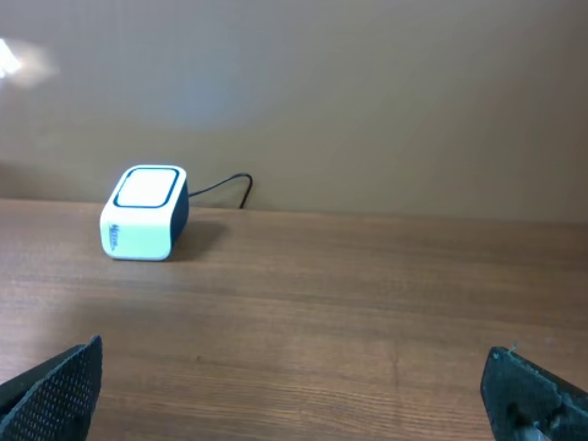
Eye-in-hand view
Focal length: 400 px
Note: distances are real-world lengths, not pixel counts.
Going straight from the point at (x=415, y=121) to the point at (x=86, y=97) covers 0.49m.
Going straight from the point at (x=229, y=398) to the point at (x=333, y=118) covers 0.40m.
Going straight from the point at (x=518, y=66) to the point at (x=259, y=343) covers 0.48m.
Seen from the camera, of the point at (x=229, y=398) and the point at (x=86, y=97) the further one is the point at (x=86, y=97).
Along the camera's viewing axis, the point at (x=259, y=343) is 0.36m out.
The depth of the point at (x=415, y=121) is 0.56m.
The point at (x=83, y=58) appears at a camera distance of 0.57m.
